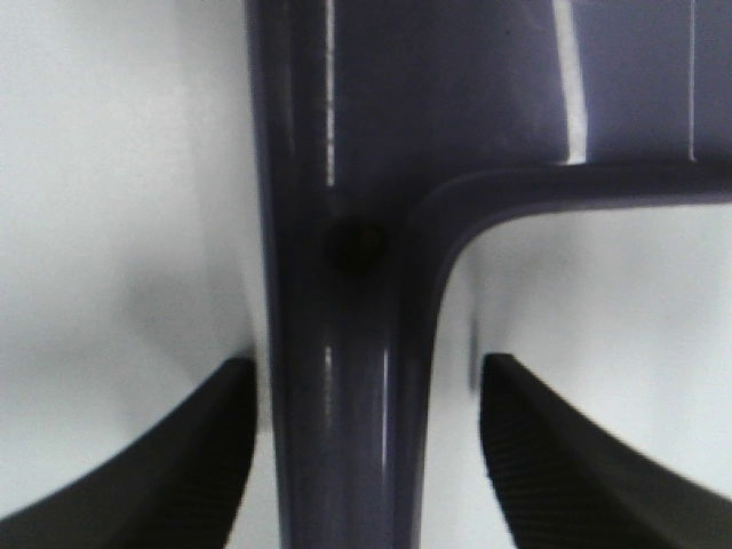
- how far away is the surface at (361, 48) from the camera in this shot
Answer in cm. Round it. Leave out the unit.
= 11
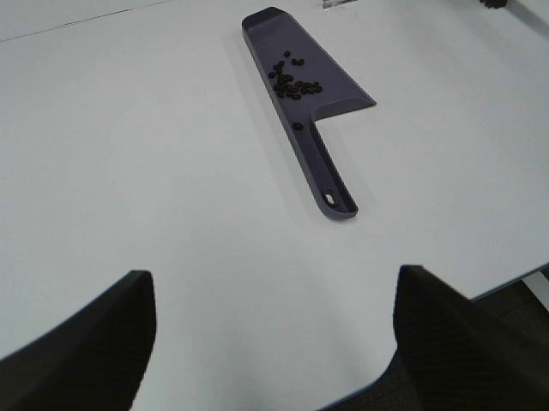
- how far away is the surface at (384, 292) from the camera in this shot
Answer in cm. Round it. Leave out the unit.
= 37
